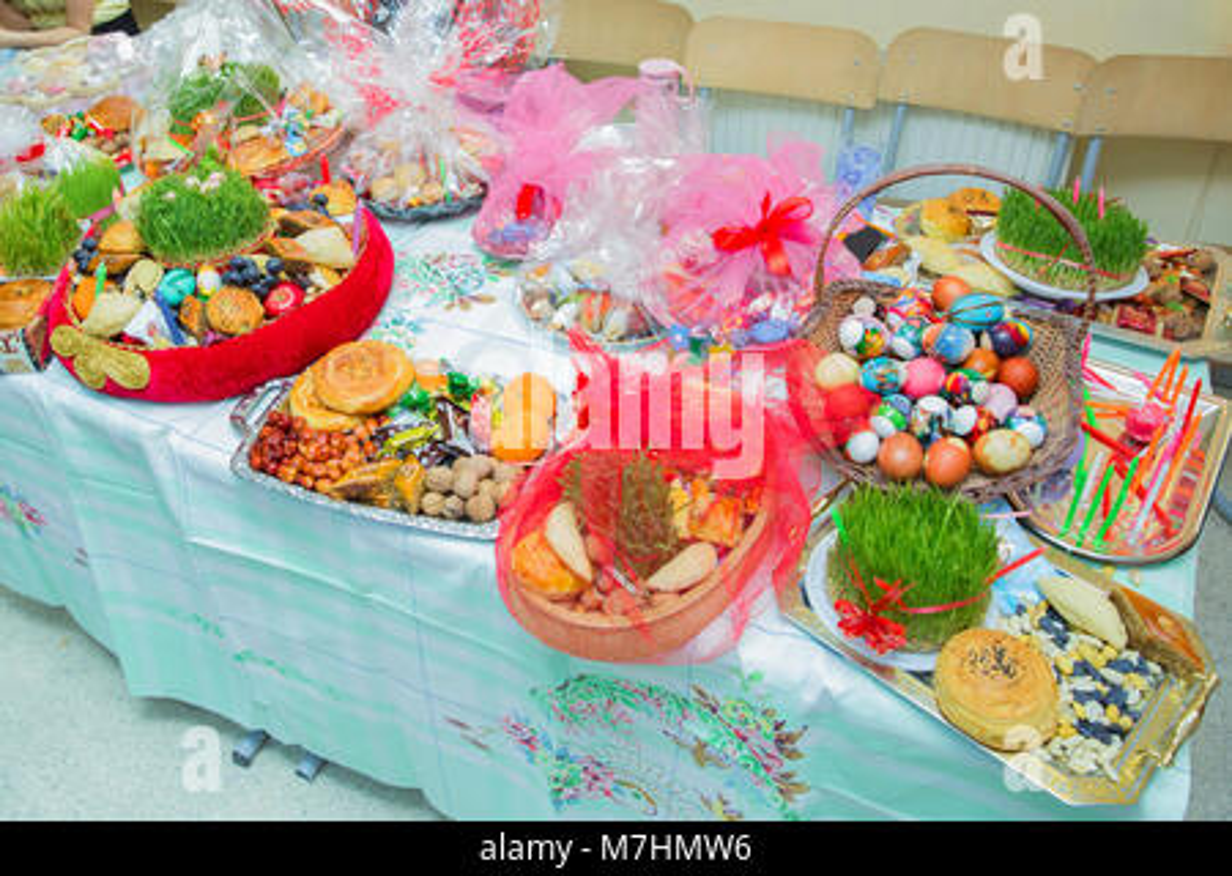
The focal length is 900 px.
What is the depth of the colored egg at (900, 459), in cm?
99.2
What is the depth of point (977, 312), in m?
1.11
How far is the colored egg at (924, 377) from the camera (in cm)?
107.4
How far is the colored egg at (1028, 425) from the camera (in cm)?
102.2
